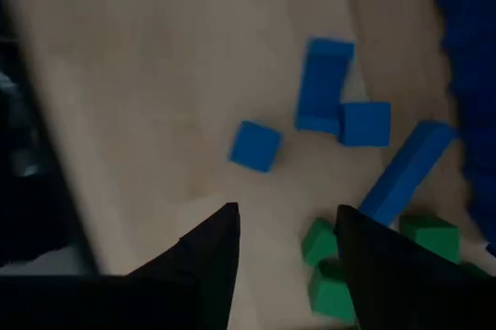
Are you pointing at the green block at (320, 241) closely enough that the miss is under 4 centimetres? No.
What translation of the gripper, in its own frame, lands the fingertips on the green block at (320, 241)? 3.4 centimetres right, 6.9 centimetres down, 8.6 centimetres forward.
